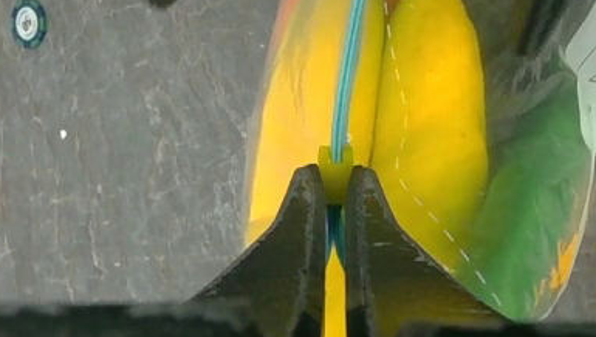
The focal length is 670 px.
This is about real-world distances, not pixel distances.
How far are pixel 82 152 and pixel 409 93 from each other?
0.416 metres

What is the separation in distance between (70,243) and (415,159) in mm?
453

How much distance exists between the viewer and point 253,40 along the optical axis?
1.417ft

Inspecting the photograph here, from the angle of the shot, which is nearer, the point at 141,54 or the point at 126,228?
the point at 141,54

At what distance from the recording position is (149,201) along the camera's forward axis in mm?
503

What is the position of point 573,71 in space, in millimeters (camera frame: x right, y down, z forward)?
(134, -47, 312)

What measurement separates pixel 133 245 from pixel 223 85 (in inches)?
5.91

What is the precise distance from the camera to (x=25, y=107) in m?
0.560

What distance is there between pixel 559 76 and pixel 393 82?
17.7cm

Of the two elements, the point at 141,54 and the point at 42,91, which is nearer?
the point at 141,54

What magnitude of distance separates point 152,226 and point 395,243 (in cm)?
42.4

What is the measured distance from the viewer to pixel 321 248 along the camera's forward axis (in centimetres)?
10.0

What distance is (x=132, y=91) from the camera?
1.623 ft

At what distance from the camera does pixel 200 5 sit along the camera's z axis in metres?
0.450

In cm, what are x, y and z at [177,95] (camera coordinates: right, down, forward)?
(-8.4, -5.2, 47.3)

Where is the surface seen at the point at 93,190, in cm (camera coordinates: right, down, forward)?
(-15.6, 1.6, 53.3)

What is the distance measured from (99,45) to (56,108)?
0.071 m

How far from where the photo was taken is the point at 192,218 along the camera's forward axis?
48.4cm

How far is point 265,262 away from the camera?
0.093 meters

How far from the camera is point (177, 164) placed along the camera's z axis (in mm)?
484
